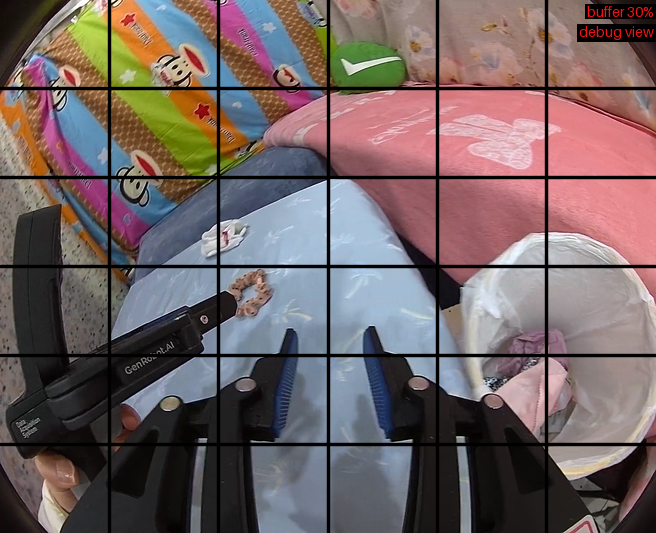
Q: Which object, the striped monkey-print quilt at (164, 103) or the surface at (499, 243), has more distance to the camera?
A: The striped monkey-print quilt at (164, 103)
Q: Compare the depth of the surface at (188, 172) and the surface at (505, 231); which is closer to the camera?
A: The surface at (505, 231)
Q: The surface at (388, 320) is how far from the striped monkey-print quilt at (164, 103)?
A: 40 in
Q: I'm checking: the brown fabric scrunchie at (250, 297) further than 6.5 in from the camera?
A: Yes
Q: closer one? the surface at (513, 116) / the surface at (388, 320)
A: The surface at (388, 320)
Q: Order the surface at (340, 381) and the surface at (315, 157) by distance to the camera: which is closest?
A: The surface at (340, 381)
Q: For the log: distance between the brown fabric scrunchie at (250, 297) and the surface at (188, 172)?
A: 32 in
